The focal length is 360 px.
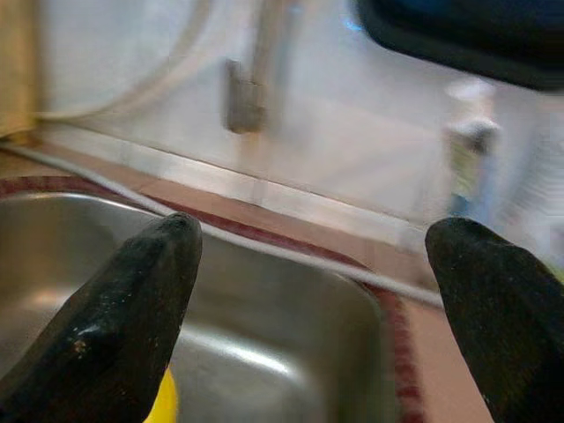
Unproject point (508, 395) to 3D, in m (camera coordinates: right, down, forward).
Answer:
(0.044, 0.036, 0.067)

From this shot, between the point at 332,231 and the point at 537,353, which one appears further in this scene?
the point at 332,231

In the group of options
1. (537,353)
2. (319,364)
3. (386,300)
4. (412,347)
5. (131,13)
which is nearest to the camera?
(537,353)

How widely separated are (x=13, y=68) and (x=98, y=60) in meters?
0.089

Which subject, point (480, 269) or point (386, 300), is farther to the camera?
point (386, 300)

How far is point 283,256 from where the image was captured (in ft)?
1.165

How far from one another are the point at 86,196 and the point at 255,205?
0.190 meters

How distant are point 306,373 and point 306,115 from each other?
283mm

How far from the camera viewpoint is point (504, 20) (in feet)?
1.020

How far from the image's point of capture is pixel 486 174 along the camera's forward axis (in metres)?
0.284

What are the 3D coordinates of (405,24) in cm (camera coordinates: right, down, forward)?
(12.0, -17.6, 33.6)

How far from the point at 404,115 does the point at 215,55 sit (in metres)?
0.224

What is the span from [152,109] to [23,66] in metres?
0.156

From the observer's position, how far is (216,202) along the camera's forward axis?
0.429 m

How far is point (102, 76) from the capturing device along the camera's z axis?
17.26 inches

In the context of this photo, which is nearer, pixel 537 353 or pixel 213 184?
pixel 537 353

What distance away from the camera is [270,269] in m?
0.366

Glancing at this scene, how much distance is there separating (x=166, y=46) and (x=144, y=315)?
1.379 ft

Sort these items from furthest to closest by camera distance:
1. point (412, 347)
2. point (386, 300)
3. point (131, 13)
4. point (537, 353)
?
1. point (131, 13)
2. point (386, 300)
3. point (412, 347)
4. point (537, 353)

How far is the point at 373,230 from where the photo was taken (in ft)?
1.400

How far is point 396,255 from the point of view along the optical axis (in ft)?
1.304

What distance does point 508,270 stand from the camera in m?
0.070

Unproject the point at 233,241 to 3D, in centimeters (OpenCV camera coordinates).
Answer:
(-4.8, 3.5, 36.4)
